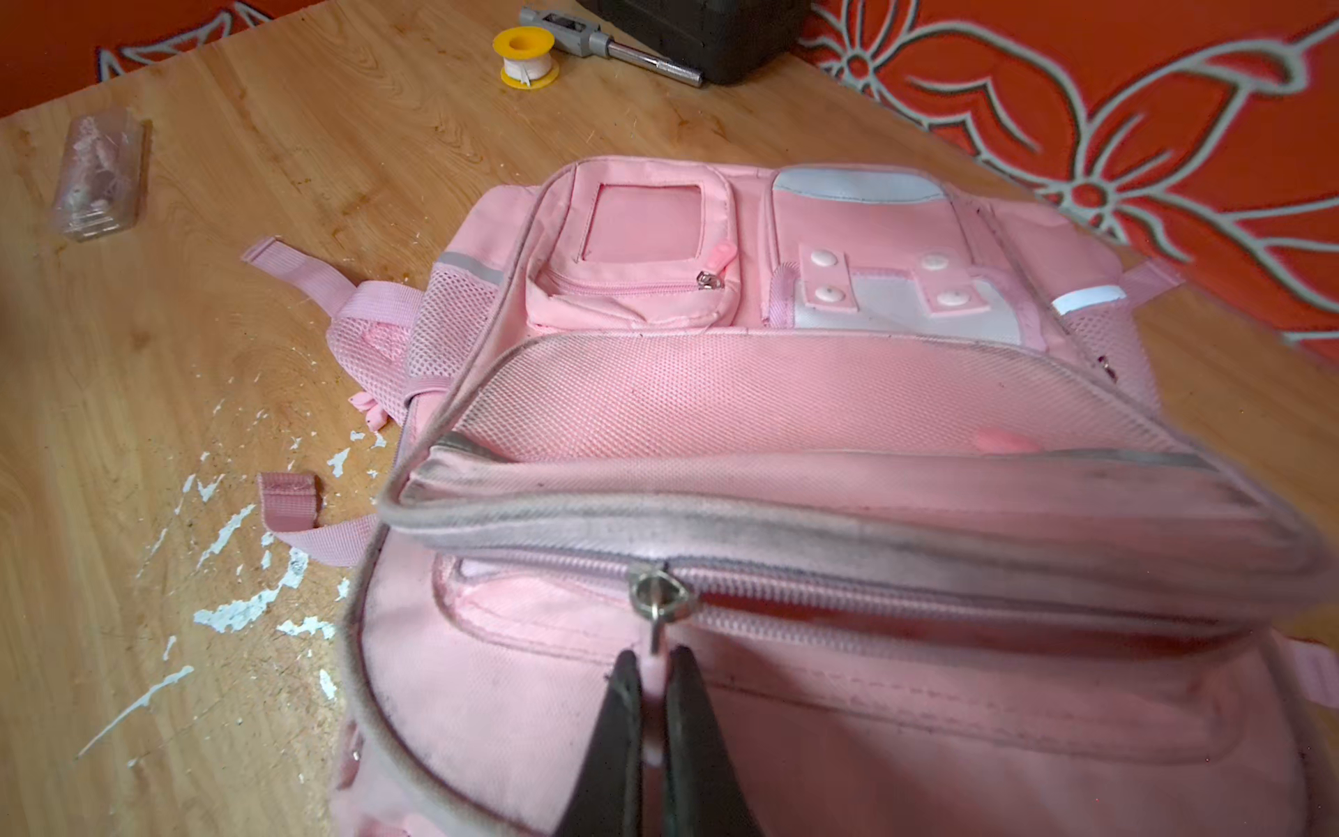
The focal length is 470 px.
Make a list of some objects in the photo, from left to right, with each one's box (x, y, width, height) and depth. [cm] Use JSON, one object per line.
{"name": "yellow tape spool", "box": [493, 27, 66, 63], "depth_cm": 45.8}
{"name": "gray metal tool", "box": [520, 7, 183, 80], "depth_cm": 46.5}
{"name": "black plastic case", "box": [580, 0, 229, 84], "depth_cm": 41.4}

